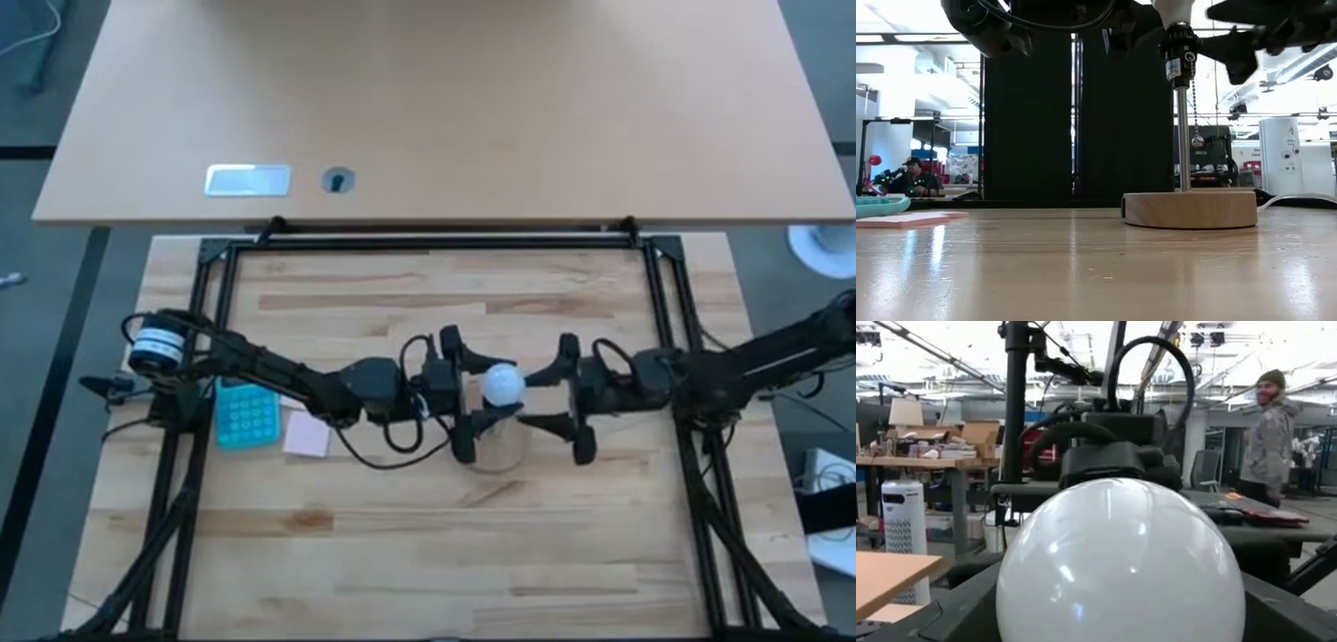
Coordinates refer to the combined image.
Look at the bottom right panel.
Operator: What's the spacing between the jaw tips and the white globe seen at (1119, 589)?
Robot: ~40 millimetres
